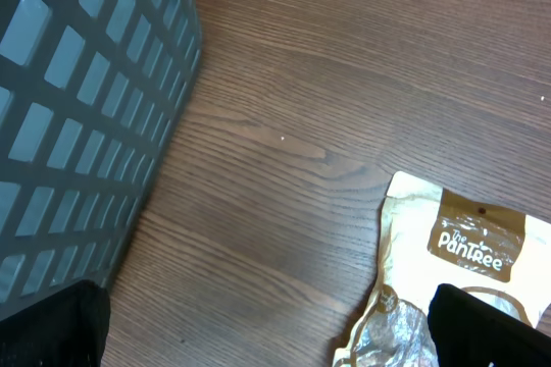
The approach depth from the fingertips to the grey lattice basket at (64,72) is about 8.6 cm.
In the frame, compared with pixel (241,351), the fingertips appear higher.
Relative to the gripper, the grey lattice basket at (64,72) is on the left.
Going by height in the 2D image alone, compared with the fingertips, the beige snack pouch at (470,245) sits higher.
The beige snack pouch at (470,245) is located 24.9 cm from the end effector's fingertips.
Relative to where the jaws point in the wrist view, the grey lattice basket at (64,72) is 5.2 cm up.
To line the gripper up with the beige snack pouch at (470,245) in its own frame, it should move 17.3 cm right and 9.3 cm down.
